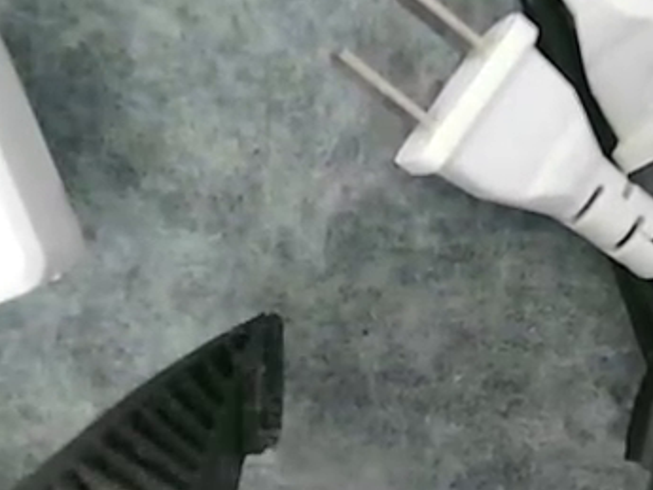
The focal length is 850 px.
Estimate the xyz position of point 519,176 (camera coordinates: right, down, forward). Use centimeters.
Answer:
(2.6, -0.9, 11.2)

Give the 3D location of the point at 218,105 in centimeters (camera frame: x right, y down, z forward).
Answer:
(-1.5, -2.0, 11.9)

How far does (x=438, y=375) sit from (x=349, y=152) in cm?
3.6

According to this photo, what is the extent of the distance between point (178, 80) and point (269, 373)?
42mm

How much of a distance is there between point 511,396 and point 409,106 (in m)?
0.047

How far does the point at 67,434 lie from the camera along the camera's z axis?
0.415 feet

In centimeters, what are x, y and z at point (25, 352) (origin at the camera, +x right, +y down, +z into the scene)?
(-4.3, 1.5, 12.4)

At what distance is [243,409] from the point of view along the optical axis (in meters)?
0.112

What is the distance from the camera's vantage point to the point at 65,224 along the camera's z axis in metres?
0.111

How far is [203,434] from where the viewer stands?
0.343 feet

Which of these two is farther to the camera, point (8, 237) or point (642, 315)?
point (642, 315)

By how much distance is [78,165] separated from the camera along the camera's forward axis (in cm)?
12.0

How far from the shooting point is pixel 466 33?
0.114 metres

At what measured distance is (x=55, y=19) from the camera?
0.382 feet

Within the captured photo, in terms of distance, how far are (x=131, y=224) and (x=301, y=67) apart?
0.033 m

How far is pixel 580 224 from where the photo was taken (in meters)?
0.116

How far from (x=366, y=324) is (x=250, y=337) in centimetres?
1.7

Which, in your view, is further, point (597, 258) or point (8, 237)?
point (597, 258)

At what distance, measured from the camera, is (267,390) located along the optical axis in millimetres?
116
